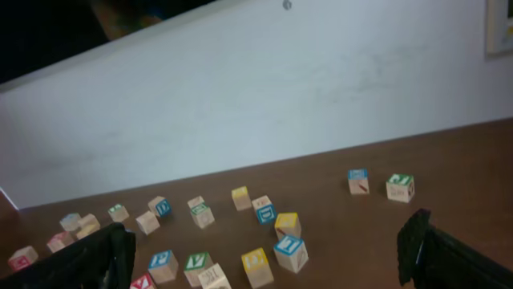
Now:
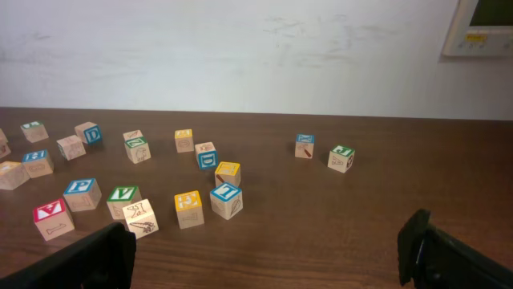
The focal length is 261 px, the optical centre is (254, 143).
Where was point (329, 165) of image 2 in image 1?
[390, 197]
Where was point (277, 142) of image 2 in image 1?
[330, 182]
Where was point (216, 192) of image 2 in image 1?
[279, 246]
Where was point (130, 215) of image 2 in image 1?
[205, 282]
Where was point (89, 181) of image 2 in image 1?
[166, 253]
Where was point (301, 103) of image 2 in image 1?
[346, 137]
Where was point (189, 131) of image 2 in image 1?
[244, 188]
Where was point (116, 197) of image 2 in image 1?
[191, 265]
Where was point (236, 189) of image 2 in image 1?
[298, 241]
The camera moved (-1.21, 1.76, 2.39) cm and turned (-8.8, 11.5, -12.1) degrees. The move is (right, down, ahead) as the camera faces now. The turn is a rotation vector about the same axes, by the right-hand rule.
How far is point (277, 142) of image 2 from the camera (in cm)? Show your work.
Same point in image 1: (330, 182)
Lens distortion: small
Corrected for the turn = (330, 182) rotated by (8.8, -11.5, 12.1) degrees = (270, 150)
Shift in y = 150 - 142 = 8 px, too small to triangulate
Estimated depth ≈ 51.9 cm
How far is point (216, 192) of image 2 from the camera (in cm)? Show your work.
Same point in image 1: (279, 246)
Lens distortion: small
Corrected for the turn = (279, 246) rotated by (8.8, -11.5, 12.1) degrees = (210, 200)
Shift in y = 200 - 192 = 8 px, too small to triangulate
Estimated depth ≈ 33.7 cm
